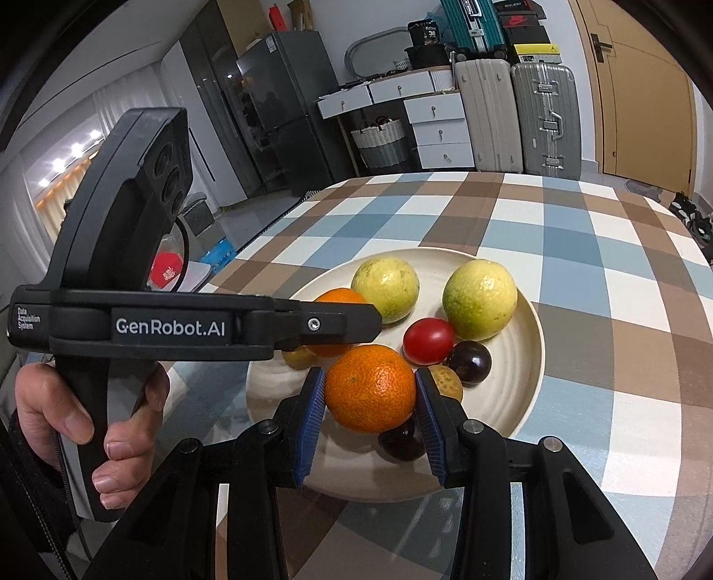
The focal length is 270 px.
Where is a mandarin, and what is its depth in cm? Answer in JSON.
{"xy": [370, 387], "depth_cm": 10.4}
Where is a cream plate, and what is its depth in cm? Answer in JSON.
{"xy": [350, 468], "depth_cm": 13.3}
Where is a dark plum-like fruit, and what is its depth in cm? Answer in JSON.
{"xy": [471, 361], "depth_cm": 14.3}
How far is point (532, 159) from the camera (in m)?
1.142
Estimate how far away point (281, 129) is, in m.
1.737
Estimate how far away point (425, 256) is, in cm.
22.7
